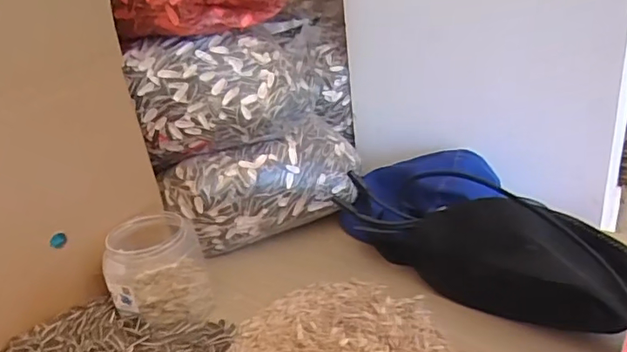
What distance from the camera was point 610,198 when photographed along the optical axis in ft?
4.896

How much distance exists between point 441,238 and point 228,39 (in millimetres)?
353

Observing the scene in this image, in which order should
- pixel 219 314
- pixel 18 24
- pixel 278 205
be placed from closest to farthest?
pixel 18 24
pixel 219 314
pixel 278 205

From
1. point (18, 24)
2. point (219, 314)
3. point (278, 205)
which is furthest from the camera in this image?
point (278, 205)

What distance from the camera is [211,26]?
0.605m

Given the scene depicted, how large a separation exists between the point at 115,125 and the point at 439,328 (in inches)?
17.09

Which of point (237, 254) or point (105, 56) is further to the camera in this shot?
point (237, 254)

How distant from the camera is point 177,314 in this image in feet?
1.864

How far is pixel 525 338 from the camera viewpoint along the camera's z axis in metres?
0.514

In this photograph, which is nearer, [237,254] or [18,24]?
[18,24]

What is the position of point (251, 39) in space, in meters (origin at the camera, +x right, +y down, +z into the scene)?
(-0.079, -0.172, 0.655)

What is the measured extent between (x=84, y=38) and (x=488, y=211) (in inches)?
18.74

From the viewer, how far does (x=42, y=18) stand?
1.737 feet

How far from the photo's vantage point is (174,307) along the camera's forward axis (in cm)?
55.8

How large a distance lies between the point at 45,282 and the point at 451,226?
17.98 inches

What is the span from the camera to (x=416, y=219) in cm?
60.3

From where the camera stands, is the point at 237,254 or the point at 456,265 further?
the point at 237,254

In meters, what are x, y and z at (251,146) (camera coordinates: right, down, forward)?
(-0.079, -0.037, 0.659)

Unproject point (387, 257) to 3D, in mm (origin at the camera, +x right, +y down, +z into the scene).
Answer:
(90, 98, 625)

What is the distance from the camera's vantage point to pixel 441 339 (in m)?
0.518

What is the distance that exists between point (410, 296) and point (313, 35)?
0.444 m

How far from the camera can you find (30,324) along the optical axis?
0.546 metres

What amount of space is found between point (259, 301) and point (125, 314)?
15.2 centimetres
